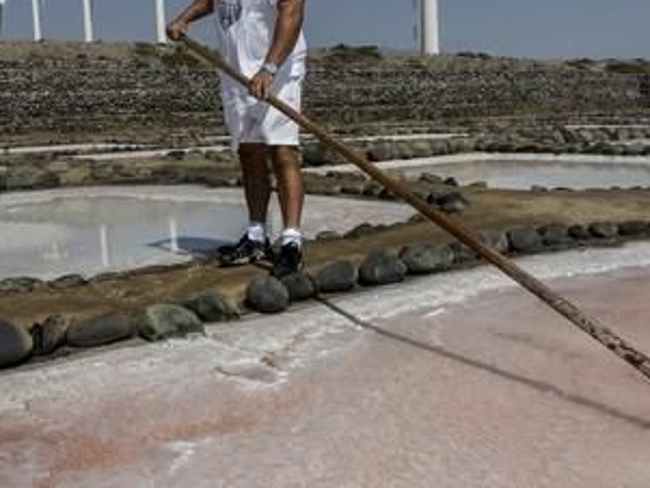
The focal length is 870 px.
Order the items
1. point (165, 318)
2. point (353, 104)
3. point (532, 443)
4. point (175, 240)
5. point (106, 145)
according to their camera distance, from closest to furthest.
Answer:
point (532, 443) < point (165, 318) < point (175, 240) < point (106, 145) < point (353, 104)

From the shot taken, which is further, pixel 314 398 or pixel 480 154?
pixel 480 154

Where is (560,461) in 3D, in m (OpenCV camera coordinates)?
(0.56, 0.51, 2.08)

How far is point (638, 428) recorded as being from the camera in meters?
2.25

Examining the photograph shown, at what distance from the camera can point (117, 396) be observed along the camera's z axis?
2657 mm

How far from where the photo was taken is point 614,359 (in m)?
2.77

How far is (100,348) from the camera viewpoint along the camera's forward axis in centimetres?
313

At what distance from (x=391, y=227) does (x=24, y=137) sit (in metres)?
16.9

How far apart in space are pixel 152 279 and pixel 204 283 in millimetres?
294

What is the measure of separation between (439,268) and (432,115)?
78.4 feet

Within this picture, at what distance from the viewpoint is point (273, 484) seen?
2.02 m

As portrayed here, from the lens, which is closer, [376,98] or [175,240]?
[175,240]

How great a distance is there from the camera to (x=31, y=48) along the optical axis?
2619 cm

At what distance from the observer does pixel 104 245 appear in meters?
5.56

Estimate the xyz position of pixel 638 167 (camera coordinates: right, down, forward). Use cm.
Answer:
(369, -91, 1005)

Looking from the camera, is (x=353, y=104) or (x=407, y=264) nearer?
(x=407, y=264)

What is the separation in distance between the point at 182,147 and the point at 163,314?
1163 centimetres

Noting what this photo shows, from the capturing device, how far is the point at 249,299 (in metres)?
3.57

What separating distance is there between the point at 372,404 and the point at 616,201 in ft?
13.7

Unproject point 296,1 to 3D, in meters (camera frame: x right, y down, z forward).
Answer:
(-0.13, -1.15, 4.05)

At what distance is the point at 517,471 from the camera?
2.03m

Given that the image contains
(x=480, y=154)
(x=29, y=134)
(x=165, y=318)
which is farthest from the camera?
(x=29, y=134)

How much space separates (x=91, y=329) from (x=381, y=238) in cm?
227
